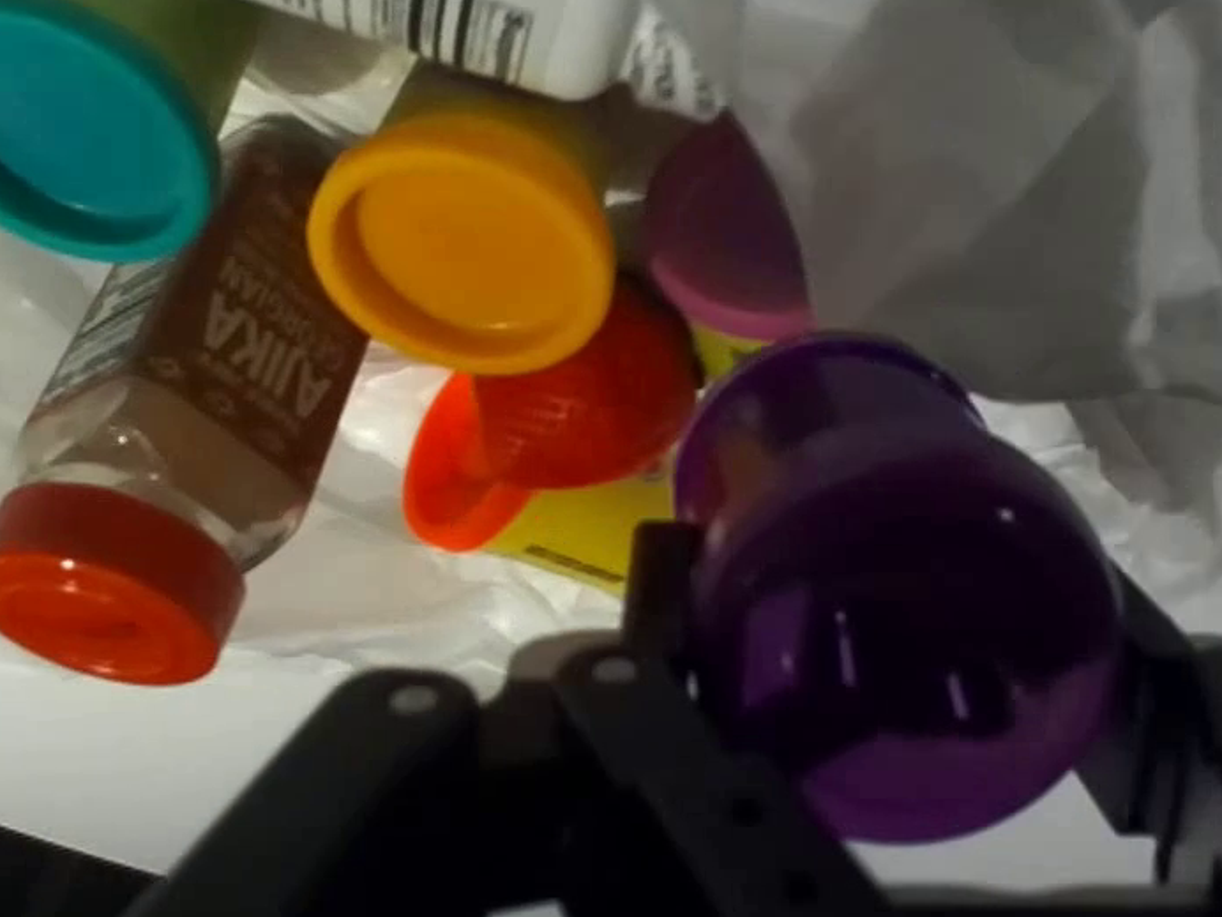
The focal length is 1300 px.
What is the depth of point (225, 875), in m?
0.095
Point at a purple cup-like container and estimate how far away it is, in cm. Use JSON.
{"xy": [901, 613], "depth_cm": 13.5}
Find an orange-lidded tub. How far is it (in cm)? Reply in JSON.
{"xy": [465, 239], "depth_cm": 21.0}
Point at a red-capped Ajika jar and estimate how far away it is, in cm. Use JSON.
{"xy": [181, 400], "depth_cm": 22.0}
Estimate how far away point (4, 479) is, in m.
0.278
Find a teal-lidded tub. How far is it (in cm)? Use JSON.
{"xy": [62, 115], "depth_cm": 20.2}
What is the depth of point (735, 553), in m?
0.136
